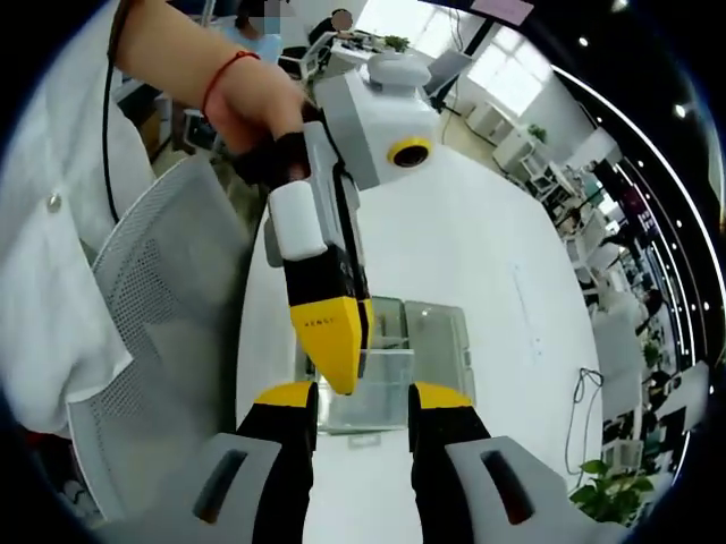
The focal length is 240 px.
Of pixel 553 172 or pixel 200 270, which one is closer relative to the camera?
pixel 200 270

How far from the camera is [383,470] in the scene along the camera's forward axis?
0.230 m

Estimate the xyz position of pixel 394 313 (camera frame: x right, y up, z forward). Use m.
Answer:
(0.039, -0.046, 0.308)

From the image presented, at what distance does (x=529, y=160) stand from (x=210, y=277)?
3.946 m

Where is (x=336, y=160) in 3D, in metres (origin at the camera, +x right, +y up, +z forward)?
(-0.015, 0.066, 0.123)

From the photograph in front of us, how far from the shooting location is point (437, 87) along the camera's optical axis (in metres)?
0.603

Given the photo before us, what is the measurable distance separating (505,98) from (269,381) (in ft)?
18.899

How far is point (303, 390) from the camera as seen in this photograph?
0.093 m

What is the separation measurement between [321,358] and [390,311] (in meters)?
0.212

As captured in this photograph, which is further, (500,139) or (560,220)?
(500,139)

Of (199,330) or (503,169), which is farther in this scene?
(503,169)

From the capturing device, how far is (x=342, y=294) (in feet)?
0.327

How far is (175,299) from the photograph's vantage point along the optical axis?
18.4 cm

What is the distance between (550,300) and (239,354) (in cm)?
76.5

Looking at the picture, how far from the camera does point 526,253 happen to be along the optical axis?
1.987 feet

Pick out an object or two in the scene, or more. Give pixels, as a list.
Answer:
- clear divider [385, 394]

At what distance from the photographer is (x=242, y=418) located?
20.8 cm

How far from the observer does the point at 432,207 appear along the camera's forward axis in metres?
0.504
